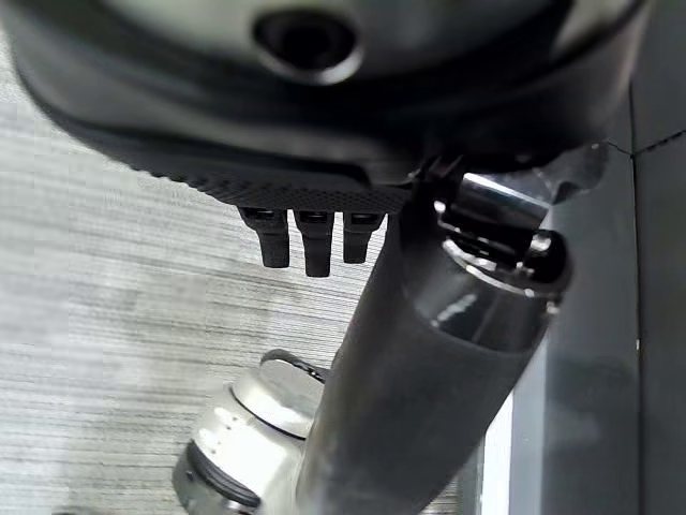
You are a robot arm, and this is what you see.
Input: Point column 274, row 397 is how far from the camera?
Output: 216 millimeters
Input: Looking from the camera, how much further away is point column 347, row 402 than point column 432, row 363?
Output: 24 millimeters
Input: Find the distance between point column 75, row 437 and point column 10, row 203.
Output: 358 millimeters
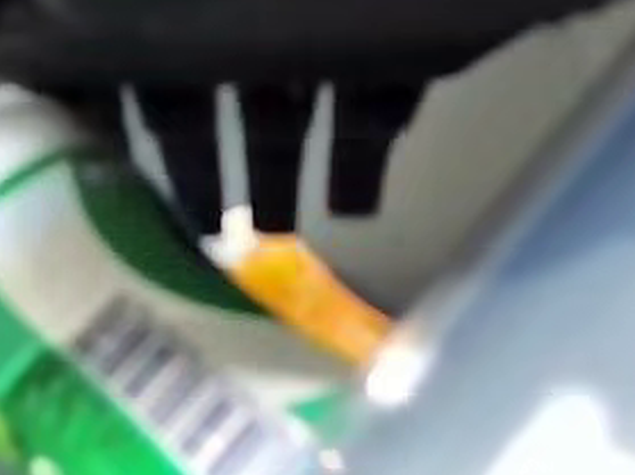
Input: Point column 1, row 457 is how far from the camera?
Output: 85 millimeters
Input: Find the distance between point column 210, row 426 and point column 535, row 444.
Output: 43 millimeters
